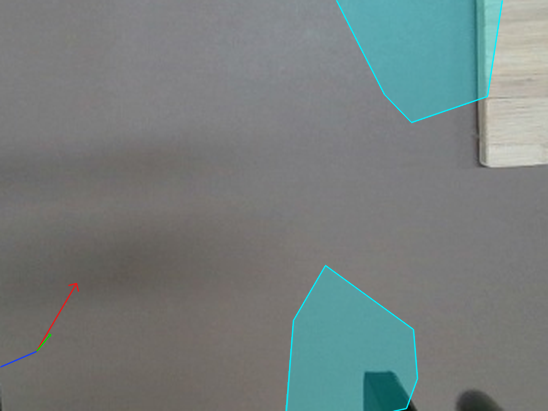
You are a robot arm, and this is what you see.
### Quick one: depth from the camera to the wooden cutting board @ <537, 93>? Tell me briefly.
19.4 in or so.

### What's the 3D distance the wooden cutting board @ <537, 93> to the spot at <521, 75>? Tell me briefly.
Roughly 0.8 in in a straight line.

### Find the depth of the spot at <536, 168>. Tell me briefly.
Maybe 20.5 in.

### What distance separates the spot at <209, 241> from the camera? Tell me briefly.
Somewhere near 20.4 in.

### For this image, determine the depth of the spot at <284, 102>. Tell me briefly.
About 19.6 in.

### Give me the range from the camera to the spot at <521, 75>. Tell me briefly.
19.3 in or so.

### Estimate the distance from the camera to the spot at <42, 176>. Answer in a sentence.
I'd say 19.6 in.

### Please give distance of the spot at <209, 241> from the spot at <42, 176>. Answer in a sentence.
I'd say 5.9 in.

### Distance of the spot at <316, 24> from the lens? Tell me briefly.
Looks like 19.1 in.

